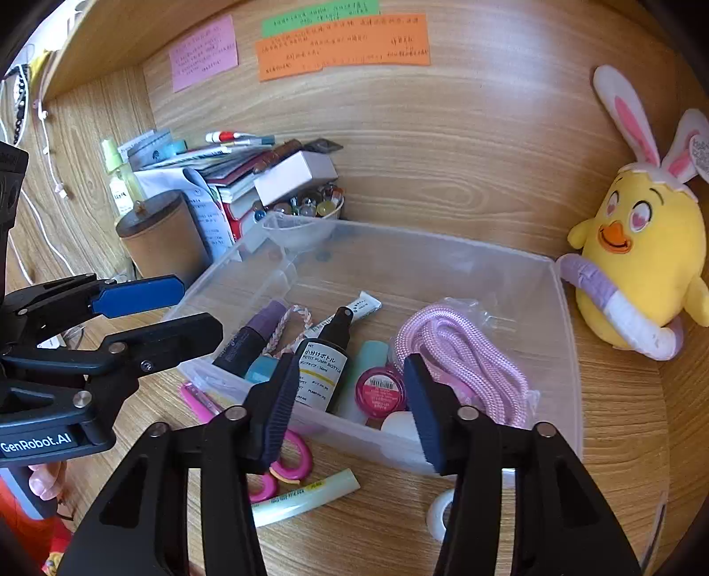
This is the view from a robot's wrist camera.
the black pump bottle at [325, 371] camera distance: 16.5 centimeters
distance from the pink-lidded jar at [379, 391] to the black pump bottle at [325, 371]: 3.7 centimeters
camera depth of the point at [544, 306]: 16.9 centimeters
